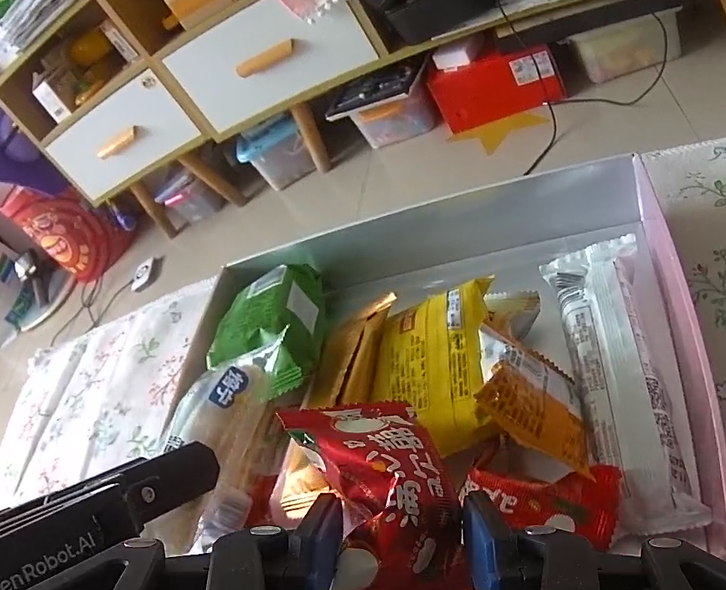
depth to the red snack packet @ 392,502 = 119 millimeters
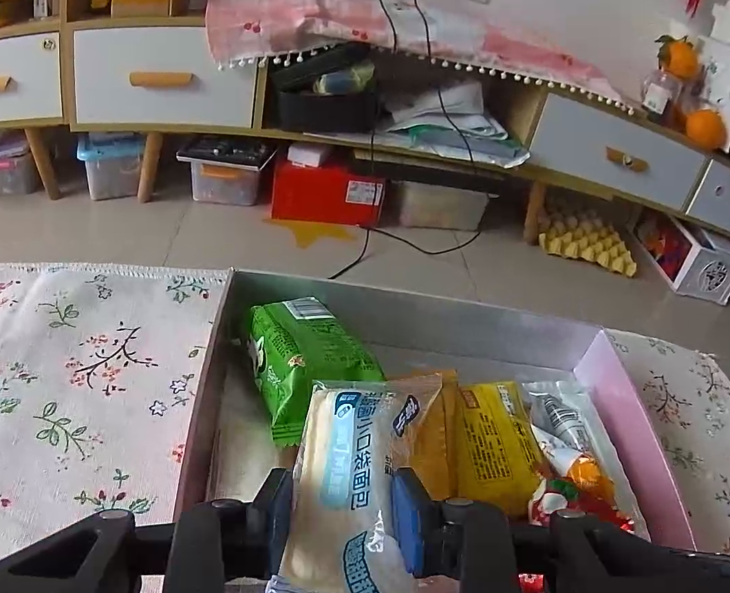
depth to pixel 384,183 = 1044 millimeters
